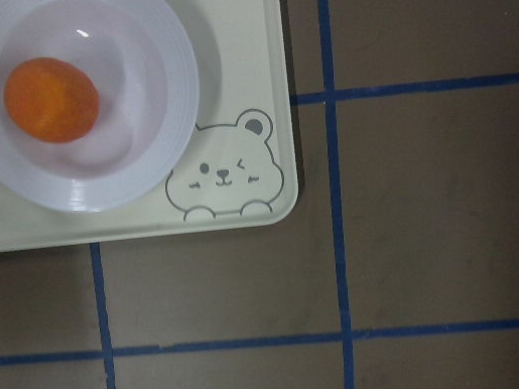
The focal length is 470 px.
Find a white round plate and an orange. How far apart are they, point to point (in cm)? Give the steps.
White round plate: at (129, 42), depth ~ 44.5 cm
Orange: at (51, 100), depth ~ 39.2 cm
Gap across the image ~ 8.6 cm
Depth gap = 44.5 - 39.2 = 5.3 cm
Distance = sqrt(gap across the image**2 + depth gap**2) = sqrt(8.6**2 + 5.3**2) = 10.1 cm
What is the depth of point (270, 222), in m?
0.458
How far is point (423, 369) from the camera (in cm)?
47.3
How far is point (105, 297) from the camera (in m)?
0.470
